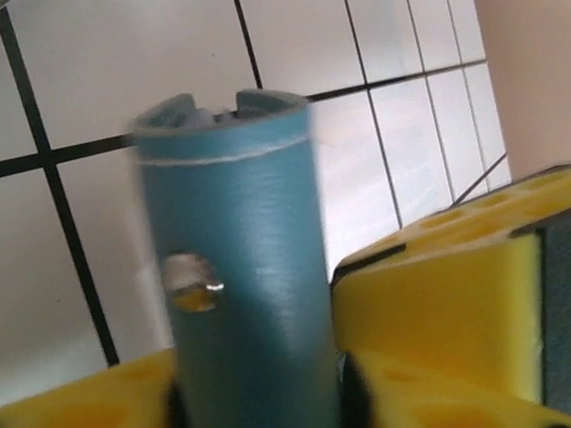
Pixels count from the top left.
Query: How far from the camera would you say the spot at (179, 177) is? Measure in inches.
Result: Its depth is about 1.8 inches.
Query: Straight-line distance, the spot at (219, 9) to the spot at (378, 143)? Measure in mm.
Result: 133 millimeters
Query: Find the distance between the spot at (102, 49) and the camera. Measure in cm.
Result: About 14.4 centimeters from the camera.
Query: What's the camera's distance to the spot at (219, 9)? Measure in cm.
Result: 18.9 centimeters or so.
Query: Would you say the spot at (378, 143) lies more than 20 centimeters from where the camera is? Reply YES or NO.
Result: YES
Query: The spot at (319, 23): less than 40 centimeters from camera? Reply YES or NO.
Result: YES
